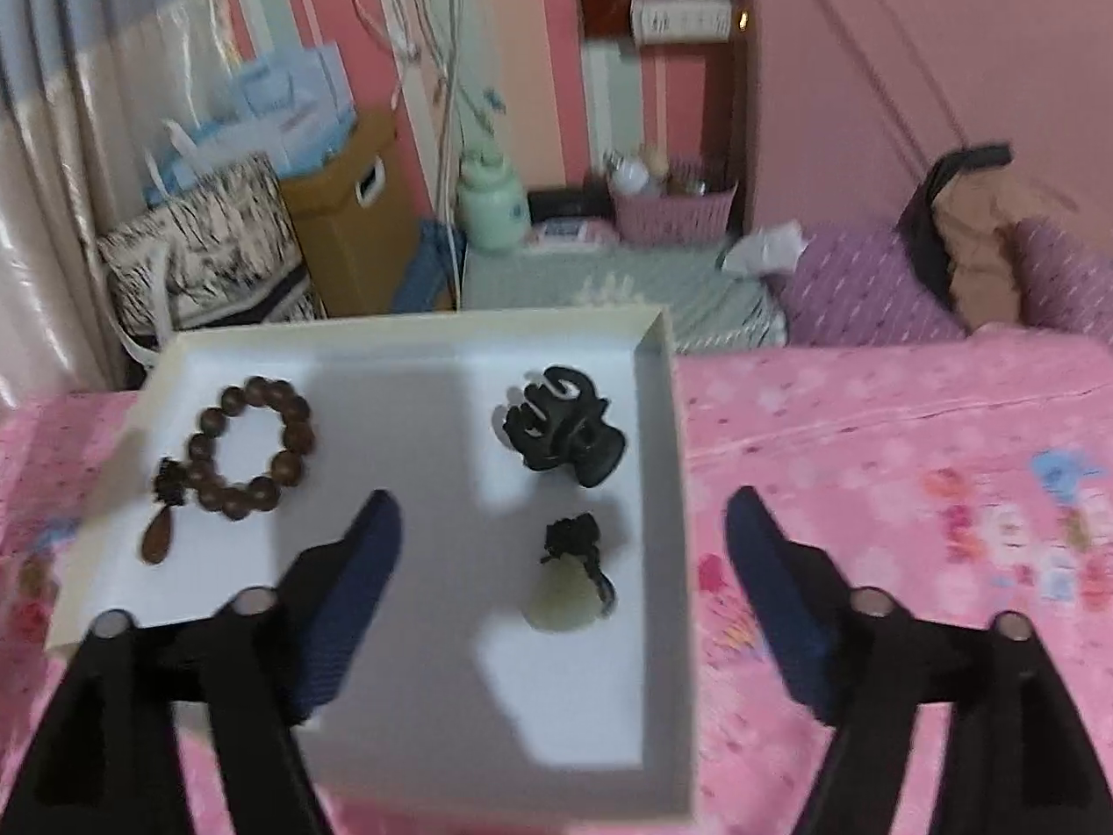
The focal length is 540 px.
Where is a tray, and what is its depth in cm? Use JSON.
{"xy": [472, 713], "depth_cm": 18.3}
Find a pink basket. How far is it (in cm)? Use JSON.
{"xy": [648, 221], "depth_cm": 81.5}
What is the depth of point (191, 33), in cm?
63.2
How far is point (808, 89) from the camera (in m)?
0.627
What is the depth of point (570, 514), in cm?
24.1
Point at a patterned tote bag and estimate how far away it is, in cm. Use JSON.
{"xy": [214, 256], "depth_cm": 49.6}
